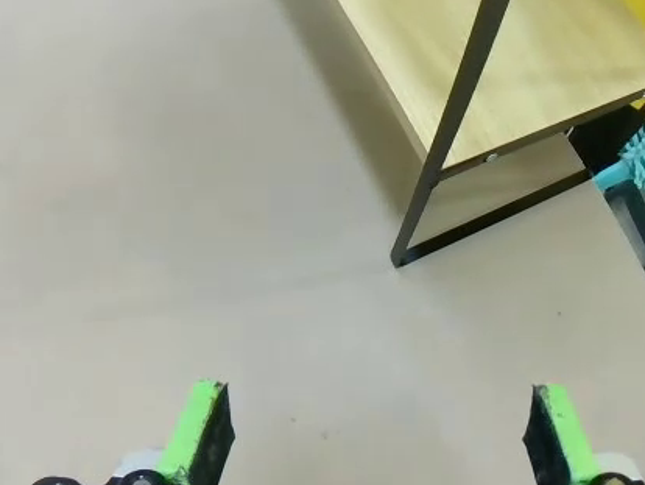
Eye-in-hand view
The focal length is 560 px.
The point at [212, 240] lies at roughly 44.4 cm from the camera.
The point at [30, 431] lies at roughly 39.3 cm from the camera.
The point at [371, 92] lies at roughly 48.9 cm from the camera.
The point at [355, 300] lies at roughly 42.9 cm from the camera.
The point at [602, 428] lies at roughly 39.4 cm from the camera.
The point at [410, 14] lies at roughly 32.0 cm from the camera.
